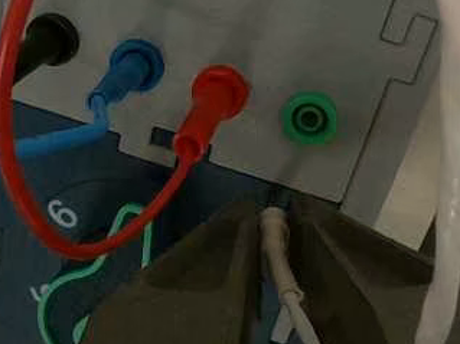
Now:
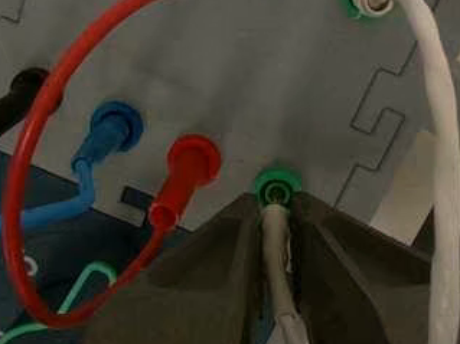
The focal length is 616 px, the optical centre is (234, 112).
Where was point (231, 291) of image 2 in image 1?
on the gripper
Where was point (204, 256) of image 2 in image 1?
on the gripper
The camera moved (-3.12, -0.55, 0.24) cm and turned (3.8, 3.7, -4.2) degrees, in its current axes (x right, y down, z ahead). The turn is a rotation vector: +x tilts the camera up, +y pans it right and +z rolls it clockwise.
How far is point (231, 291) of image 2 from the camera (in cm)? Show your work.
Same point in image 1: it moves with the camera, so can't triangulate
Depth by eye ≈ 8.8 cm
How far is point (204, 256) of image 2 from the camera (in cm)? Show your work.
Same point in image 1: it moves with the camera, so can't triangulate
Depth by eye ≈ 10.0 cm
